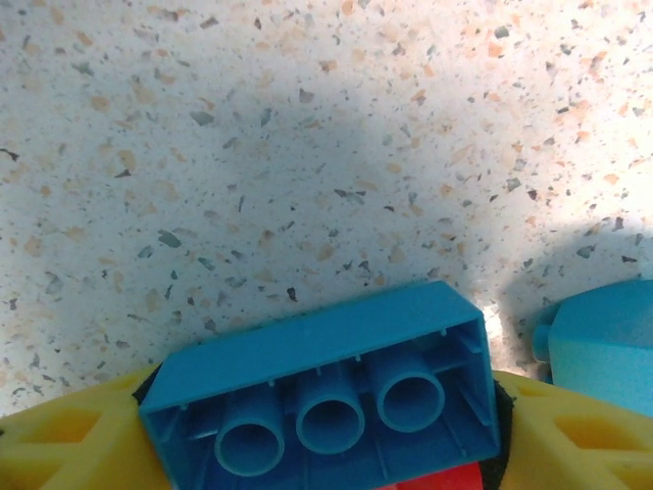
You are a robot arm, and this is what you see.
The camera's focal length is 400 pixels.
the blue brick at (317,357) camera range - 73mm.
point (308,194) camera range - 86mm.
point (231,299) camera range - 90mm.
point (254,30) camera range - 77mm.
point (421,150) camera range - 86mm.
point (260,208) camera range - 86mm.
